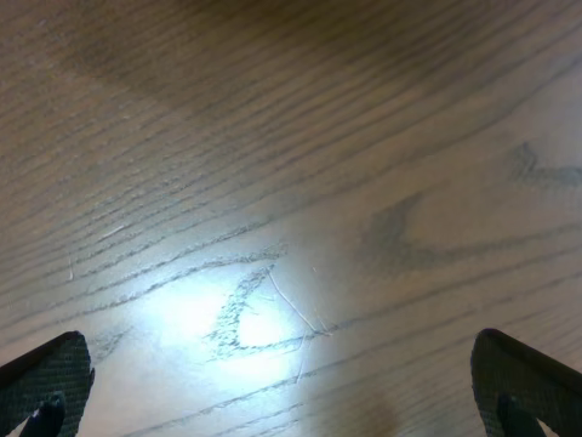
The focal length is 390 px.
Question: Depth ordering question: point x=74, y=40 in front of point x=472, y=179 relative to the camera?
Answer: yes

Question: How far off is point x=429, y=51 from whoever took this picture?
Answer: 17.1 cm

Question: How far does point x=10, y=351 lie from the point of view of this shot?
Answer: 18.9 cm

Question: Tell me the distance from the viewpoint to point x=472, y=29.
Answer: 17.1 cm

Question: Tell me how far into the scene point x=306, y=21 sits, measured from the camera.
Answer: 16.1 cm

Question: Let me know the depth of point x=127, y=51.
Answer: 15.6 cm

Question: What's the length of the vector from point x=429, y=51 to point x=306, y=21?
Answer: 5.5 cm

